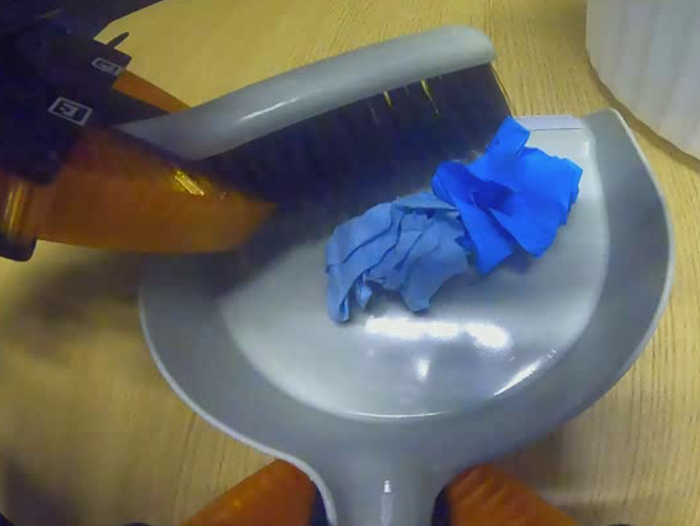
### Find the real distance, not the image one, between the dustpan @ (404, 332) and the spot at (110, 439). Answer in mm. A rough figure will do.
172

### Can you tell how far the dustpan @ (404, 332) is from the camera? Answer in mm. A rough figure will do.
157

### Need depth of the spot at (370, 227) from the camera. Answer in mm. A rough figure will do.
167

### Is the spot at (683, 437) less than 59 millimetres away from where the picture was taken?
nope

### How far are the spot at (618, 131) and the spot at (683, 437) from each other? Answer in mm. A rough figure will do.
141

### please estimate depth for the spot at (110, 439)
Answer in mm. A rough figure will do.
187

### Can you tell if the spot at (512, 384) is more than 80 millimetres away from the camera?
yep

